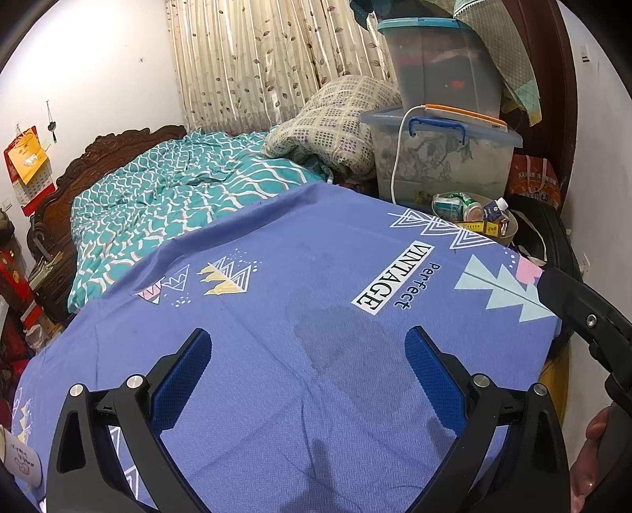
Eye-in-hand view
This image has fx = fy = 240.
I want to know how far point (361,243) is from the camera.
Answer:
The camera sees point (361,243) at a depth of 40.1 centimeters.
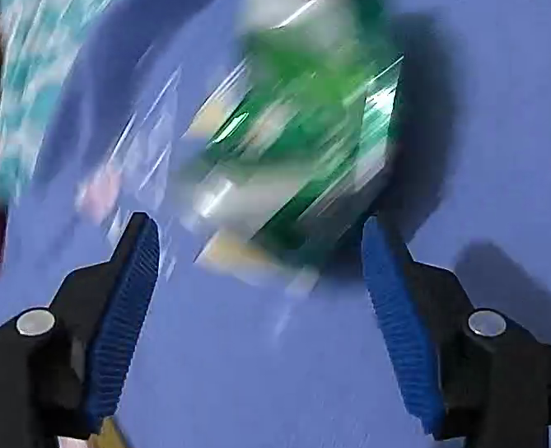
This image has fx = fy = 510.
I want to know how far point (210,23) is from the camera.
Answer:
The camera sees point (210,23) at a depth of 29.6 centimeters.
